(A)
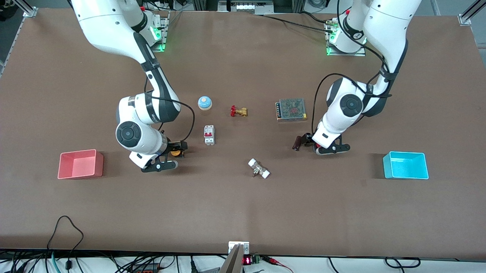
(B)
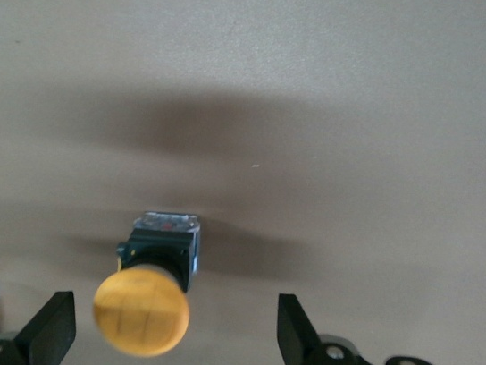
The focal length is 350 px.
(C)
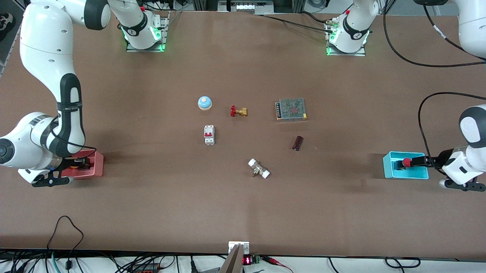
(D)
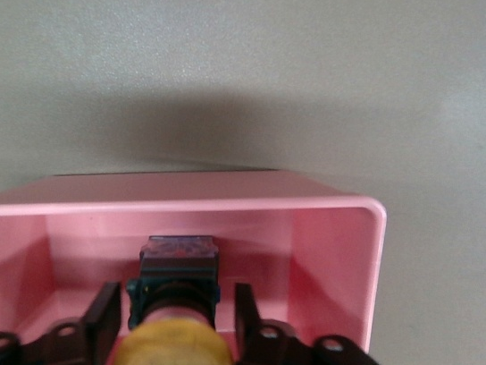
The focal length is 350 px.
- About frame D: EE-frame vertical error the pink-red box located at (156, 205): 0.06 m up.
